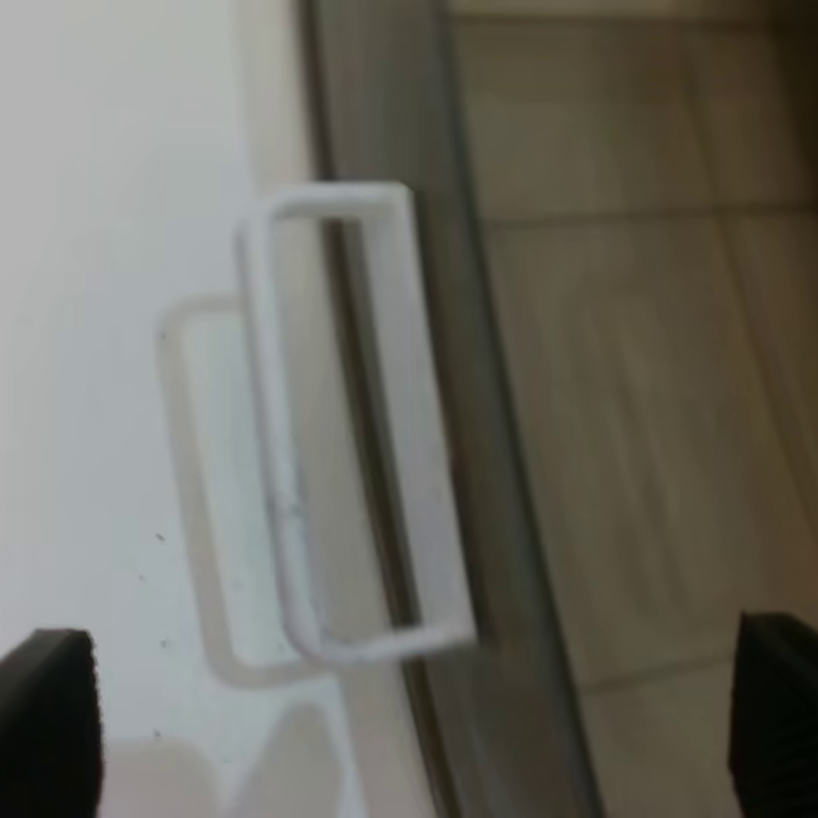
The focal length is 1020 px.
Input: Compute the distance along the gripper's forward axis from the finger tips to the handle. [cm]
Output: approximately 13 cm
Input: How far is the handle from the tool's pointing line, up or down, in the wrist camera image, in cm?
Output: 3 cm up
